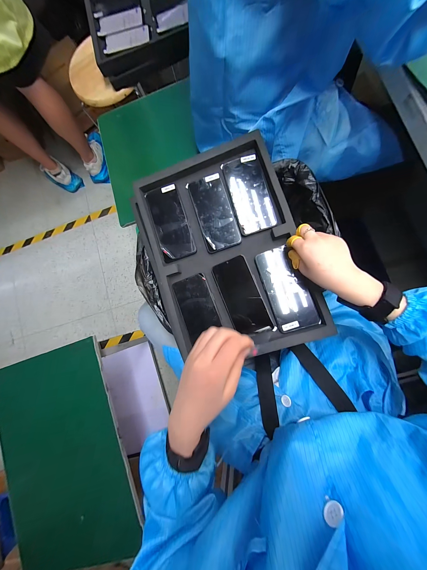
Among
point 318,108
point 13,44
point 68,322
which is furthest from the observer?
point 68,322

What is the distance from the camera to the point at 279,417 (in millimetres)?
371

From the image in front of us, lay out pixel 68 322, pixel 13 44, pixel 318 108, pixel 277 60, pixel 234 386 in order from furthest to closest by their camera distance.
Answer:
pixel 68 322
pixel 13 44
pixel 318 108
pixel 277 60
pixel 234 386

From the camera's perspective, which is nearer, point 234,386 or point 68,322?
point 234,386

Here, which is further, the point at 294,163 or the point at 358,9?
the point at 294,163

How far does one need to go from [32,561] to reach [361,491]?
3.284 feet

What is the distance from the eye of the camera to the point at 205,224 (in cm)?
43.4

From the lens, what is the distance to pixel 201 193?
0.439 meters

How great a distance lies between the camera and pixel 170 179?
1.463 feet

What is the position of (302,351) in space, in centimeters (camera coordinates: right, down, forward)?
(18.8, 14.1, 42.3)

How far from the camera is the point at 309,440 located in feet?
0.807

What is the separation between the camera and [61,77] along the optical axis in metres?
1.014

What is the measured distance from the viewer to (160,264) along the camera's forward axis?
425 mm

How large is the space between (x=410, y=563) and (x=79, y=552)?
0.938m

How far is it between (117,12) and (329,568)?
1385mm

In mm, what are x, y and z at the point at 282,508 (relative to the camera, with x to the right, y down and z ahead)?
(65, 212, 191)

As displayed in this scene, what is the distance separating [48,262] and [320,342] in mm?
1503

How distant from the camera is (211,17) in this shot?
29.9 cm

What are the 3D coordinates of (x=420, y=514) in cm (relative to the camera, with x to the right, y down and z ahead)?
(17.9, 19.9, 17.4)

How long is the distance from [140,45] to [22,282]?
53.97 inches

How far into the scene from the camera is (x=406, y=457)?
0.209 metres

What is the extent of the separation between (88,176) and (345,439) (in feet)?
5.473

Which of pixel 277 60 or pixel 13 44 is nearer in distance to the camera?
pixel 277 60
